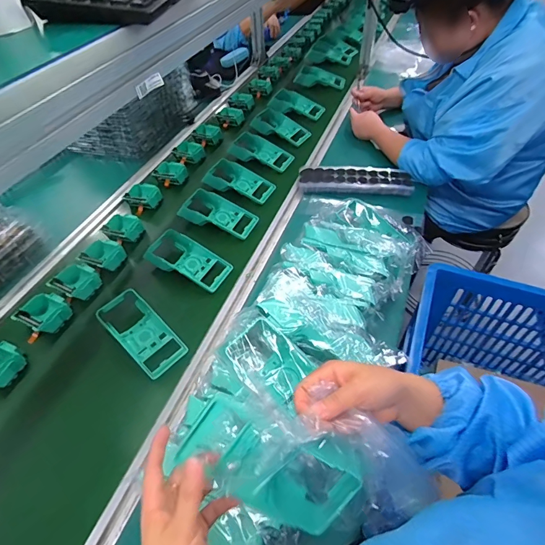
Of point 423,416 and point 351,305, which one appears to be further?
point 351,305

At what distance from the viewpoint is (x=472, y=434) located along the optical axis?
14.12 inches

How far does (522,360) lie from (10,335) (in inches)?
42.08

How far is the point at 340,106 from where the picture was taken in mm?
1274

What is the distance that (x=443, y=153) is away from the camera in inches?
35.72

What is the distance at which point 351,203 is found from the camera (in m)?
0.863

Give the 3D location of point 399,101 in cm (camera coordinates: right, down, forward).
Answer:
(40.3, -54.4, 116.5)

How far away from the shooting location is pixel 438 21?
0.900m

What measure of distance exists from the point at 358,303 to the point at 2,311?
0.716 meters

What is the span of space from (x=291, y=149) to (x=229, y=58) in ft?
2.090

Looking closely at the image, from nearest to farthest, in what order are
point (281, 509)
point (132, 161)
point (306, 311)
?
point (281, 509) < point (306, 311) < point (132, 161)

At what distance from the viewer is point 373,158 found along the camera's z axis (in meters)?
1.069

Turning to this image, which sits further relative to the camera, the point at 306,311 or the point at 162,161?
the point at 162,161

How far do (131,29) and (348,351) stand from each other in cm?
47.8

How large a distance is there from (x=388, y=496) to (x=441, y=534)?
0.362 feet

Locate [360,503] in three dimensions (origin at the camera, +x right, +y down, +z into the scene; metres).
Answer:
(0.095, 0.249, 0.394)

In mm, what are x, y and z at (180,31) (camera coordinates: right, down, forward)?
(-104, -271, 413)

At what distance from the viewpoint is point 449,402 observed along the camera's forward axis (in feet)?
1.176

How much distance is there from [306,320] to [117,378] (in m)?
0.417

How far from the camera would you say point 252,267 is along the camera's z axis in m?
0.813

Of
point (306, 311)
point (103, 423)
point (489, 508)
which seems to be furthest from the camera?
point (103, 423)

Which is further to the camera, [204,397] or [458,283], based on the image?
[458,283]

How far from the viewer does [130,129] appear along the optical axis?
3.388 ft
